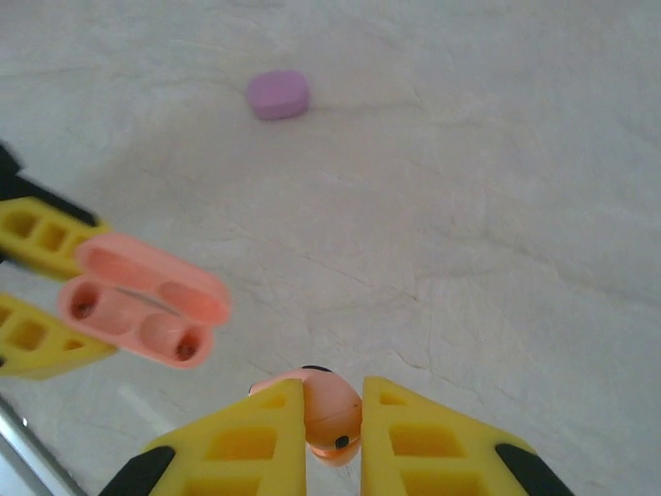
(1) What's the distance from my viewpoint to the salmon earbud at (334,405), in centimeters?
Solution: 8.3 cm
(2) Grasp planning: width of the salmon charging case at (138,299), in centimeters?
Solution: 5.4 cm
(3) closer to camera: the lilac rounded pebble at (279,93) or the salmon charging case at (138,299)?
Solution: the salmon charging case
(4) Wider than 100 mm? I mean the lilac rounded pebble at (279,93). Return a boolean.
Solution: false
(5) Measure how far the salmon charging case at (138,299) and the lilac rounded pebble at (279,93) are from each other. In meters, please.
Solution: 0.277 m
